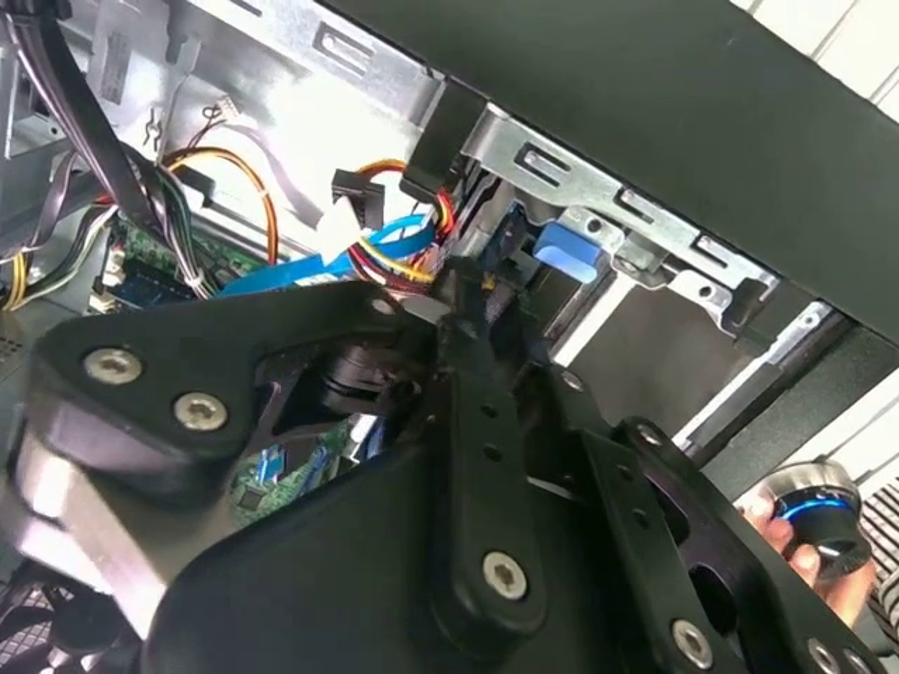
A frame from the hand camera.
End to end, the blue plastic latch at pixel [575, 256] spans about 1.5 centimeters.
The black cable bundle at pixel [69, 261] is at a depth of 30.4 centimeters.
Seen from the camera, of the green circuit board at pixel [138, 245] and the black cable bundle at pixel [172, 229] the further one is the green circuit board.
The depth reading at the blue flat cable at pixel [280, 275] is 19.5 centimeters.
